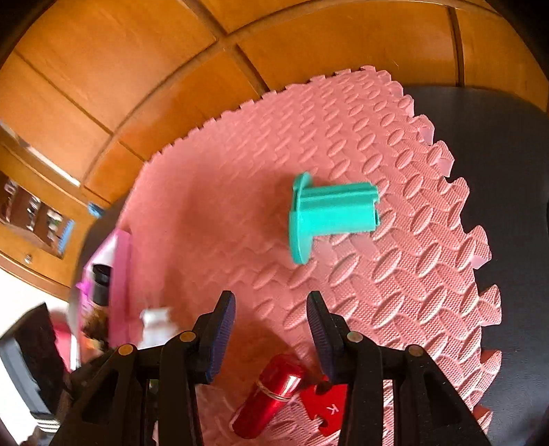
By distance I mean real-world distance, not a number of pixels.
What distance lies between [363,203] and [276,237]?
83mm

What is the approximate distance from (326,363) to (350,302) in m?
0.07

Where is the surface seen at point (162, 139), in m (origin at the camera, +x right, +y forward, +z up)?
(-0.265, 0.435, 0.205)

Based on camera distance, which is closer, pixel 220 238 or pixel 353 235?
pixel 353 235

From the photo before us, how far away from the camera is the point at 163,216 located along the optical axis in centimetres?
29.1

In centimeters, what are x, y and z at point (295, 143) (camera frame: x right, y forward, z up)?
(2.4, 23.0, 9.0)

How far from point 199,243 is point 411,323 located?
0.21 m

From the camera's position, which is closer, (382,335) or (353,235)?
(382,335)

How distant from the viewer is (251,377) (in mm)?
129

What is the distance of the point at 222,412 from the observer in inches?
4.72

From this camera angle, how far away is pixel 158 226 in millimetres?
285

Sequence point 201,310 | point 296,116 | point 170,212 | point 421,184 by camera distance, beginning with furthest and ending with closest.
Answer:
point 170,212 > point 296,116 > point 201,310 > point 421,184

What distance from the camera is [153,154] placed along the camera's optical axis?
1.562 feet

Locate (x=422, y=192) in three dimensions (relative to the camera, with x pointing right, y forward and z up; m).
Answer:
(0.117, 0.139, 0.027)

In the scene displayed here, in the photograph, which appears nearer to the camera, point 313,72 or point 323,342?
point 323,342

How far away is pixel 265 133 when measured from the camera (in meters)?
0.27

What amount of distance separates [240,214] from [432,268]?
0.18 metres

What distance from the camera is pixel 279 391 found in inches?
3.81

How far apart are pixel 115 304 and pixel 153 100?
1.278 ft

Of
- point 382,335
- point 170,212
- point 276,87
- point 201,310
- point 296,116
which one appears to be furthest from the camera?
point 276,87

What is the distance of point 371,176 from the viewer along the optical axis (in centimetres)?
16.7

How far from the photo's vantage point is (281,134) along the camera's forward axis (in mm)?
251

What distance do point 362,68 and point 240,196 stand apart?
0.30 metres
